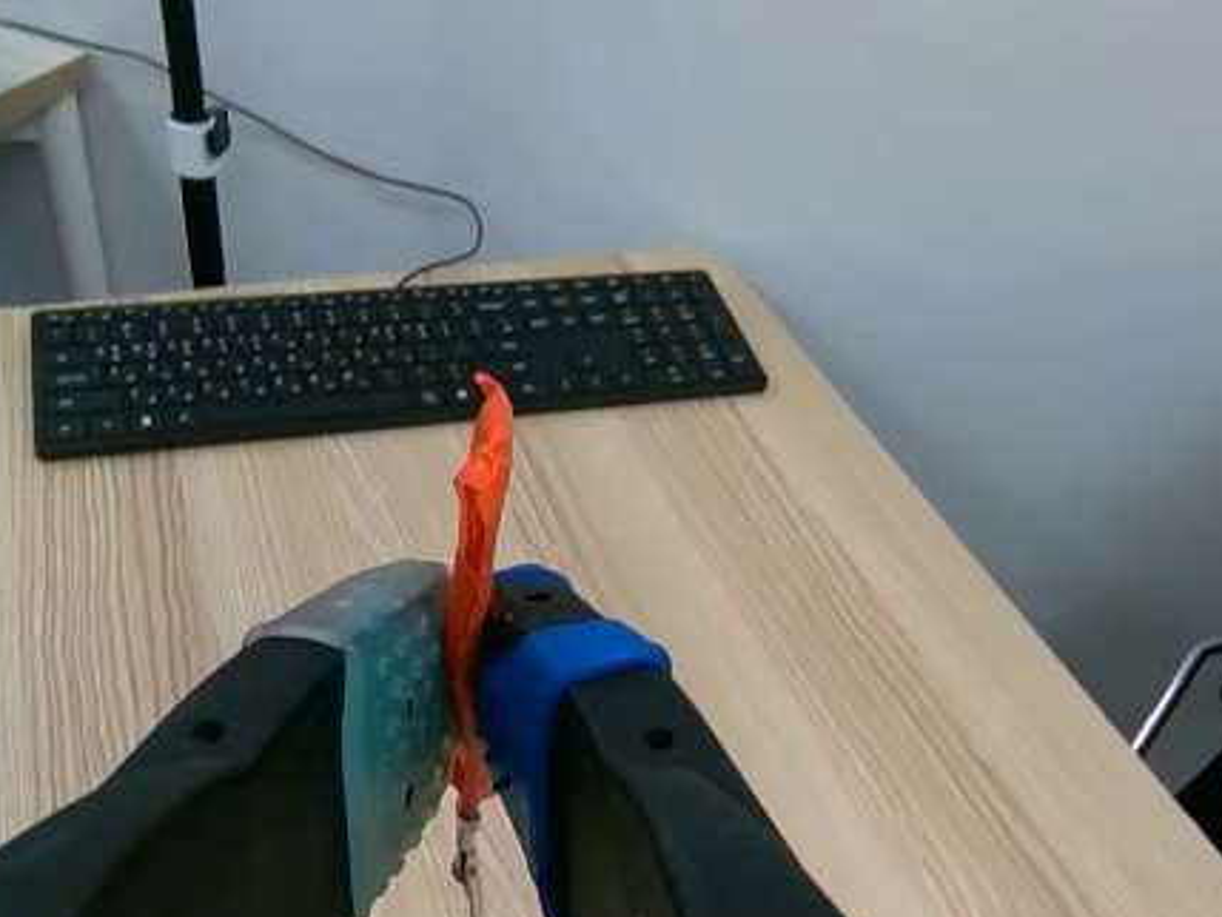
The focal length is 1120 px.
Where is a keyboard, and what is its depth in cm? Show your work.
Location: (132, 377)
Endpoints: (31, 387), (732, 323)
Span in the image = sqrt((732 - 31)**2 + (387 - 323)**2) = 704 px
Real span ~ 41.7 cm
Distance from the camera = focal length * real span / span in the image = 1120 * 41.7 / 704 = 66.3 cm
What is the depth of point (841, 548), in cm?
61.0
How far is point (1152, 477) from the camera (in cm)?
79.8
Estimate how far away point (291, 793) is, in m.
0.093
